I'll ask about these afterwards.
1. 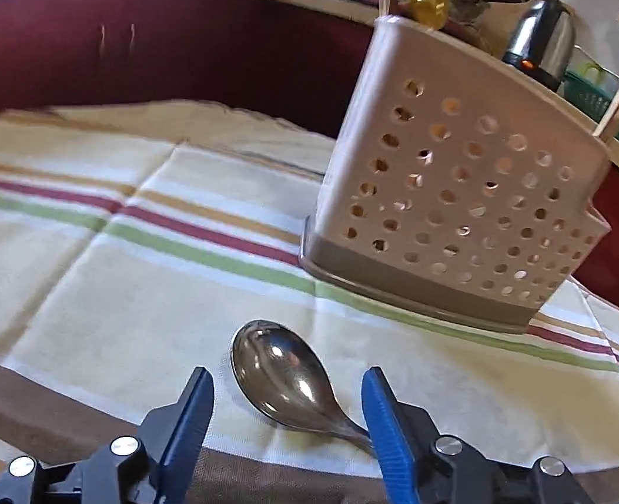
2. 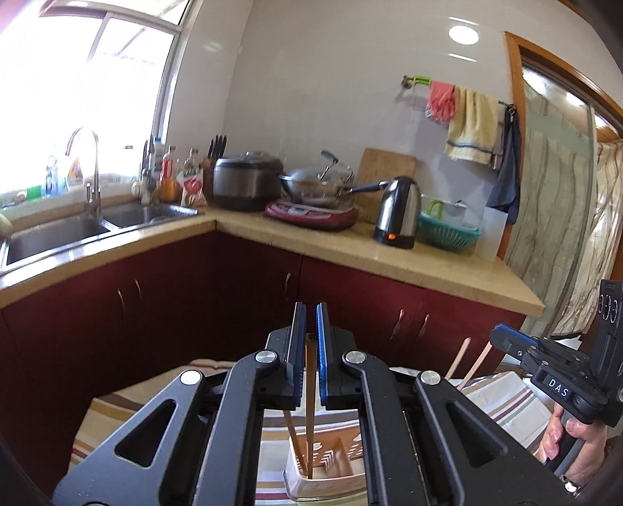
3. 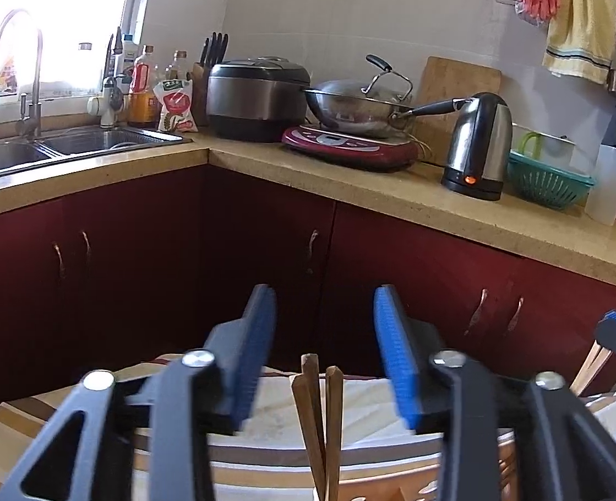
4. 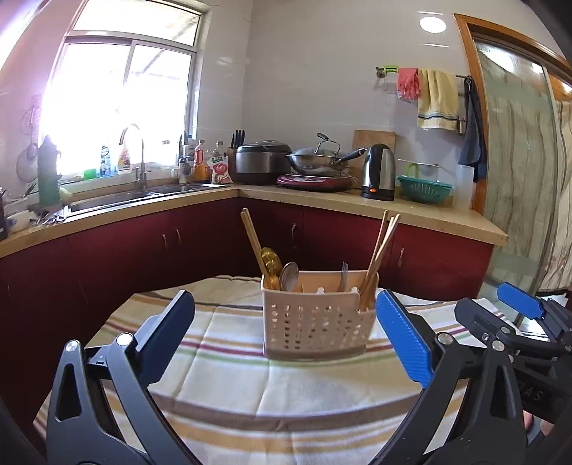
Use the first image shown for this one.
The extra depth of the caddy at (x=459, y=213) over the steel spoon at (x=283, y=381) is 4.5 cm.
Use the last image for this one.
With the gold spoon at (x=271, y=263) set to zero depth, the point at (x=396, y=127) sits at 71.9 cm.
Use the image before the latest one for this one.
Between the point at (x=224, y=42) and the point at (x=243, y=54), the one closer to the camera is the point at (x=224, y=42).
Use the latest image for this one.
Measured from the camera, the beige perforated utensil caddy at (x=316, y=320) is 30.0 cm away.
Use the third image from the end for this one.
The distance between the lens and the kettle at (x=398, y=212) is 71.3 cm.
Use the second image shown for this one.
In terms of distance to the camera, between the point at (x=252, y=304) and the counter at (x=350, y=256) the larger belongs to the point at (x=252, y=304).
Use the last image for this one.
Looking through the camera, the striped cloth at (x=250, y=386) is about 27.1 cm away.
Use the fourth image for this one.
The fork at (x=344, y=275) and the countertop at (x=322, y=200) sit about 48.4 cm from each other.
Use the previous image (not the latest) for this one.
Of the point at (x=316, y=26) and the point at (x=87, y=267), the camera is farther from the point at (x=316, y=26).
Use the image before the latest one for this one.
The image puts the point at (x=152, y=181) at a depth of 66.4 cm.
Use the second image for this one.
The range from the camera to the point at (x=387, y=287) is 62.9 cm.
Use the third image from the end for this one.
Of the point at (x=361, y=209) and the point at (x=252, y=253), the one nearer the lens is the point at (x=252, y=253).
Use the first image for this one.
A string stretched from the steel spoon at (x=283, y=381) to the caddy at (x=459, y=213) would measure 12.2 cm.
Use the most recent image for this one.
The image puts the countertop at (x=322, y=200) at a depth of 79.4 cm.
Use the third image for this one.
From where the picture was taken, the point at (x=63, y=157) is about 53.2 cm away.
